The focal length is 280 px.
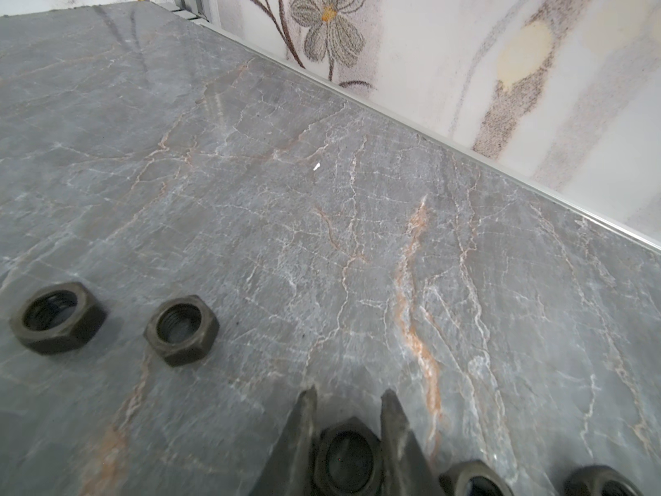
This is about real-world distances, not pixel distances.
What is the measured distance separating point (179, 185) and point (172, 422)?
0.11 metres

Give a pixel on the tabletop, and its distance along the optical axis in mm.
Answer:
(329, 215), 161 mm

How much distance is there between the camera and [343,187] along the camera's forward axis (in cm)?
17.6

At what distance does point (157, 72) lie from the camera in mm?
233

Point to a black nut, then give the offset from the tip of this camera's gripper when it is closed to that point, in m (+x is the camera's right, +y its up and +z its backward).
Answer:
(348, 459), offset (0.000, -0.015, 0.003)

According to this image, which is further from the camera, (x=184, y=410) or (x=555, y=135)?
(x=555, y=135)

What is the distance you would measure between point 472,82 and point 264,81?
19.8 centimetres

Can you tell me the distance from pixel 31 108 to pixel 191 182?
0.393 feet

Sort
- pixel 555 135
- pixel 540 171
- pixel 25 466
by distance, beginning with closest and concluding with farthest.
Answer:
pixel 25 466 < pixel 555 135 < pixel 540 171

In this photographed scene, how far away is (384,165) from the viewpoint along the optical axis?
0.20m

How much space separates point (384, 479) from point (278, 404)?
52 millimetres

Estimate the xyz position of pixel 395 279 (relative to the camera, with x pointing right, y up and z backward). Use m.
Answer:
(0.034, -0.015, -0.139)

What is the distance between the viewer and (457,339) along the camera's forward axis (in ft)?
0.41

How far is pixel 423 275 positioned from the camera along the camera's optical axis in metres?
0.14

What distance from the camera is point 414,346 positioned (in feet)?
0.39

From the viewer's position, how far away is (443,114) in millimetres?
293

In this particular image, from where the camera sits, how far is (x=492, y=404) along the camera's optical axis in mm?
109

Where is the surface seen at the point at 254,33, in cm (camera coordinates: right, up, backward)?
(-10.1, 26.9, -37.5)

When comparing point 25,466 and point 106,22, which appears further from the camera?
point 106,22
